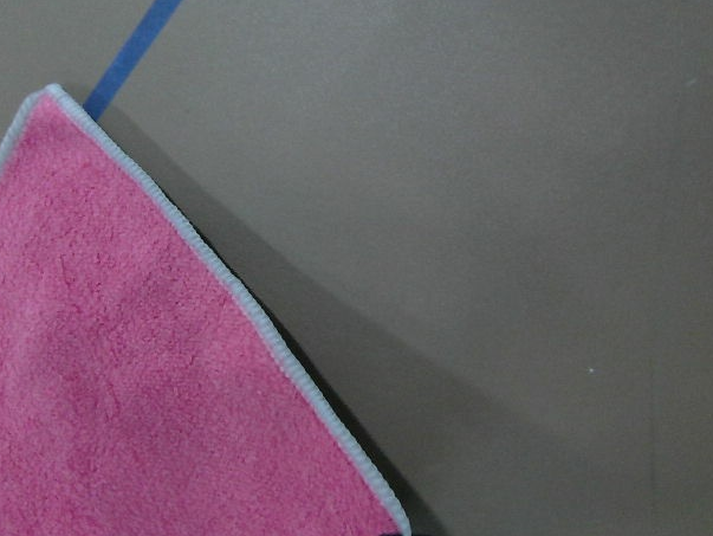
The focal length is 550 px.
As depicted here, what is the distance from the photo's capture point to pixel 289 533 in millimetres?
190

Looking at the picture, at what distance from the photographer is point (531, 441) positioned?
17.4 centimetres

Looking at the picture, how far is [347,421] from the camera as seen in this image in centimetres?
19.3

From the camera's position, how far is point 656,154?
6.40 inches

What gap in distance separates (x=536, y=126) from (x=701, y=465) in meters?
0.113

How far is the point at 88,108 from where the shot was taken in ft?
0.745

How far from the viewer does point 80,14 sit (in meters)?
0.228

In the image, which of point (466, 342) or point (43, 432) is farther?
point (43, 432)

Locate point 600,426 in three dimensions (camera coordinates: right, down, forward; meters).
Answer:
(0.075, 0.049, 0.168)

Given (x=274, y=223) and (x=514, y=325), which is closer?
(x=514, y=325)

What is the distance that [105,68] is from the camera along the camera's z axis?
224 mm

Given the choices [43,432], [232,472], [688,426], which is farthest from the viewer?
[43,432]

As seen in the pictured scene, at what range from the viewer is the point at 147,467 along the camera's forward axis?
0.210 metres

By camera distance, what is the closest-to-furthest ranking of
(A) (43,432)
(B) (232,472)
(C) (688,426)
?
(C) (688,426), (B) (232,472), (A) (43,432)

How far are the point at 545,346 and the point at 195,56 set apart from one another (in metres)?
0.166

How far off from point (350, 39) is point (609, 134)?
9.2cm

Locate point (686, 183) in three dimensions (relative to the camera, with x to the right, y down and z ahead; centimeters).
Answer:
(9.7, -2.5, 16.0)

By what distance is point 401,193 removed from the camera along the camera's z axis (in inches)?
7.35

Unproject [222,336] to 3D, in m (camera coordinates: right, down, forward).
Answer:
(-0.050, 0.026, 0.204)

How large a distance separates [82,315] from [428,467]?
0.148 metres

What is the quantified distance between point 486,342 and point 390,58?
10.2 centimetres

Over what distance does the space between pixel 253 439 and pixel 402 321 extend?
70mm

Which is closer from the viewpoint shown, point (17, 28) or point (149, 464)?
point (149, 464)
